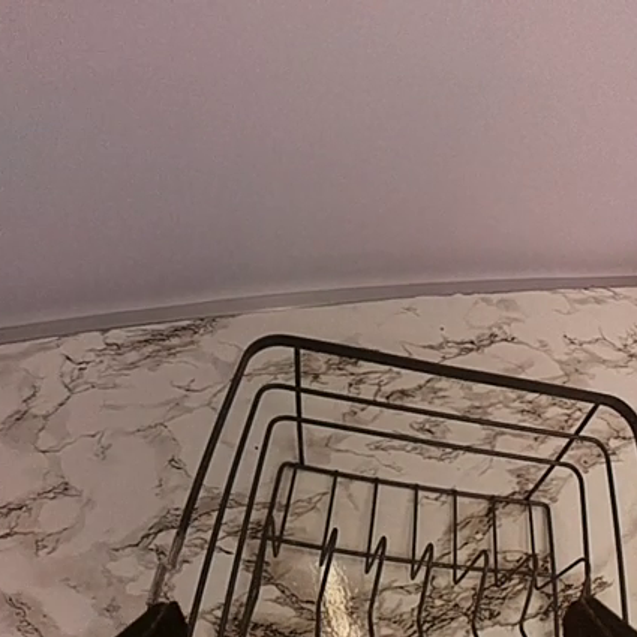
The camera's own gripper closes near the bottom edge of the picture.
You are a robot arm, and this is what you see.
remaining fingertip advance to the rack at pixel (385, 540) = 20.0 centimetres
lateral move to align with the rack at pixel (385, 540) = right: 0.9 centimetres
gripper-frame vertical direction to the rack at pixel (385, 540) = down
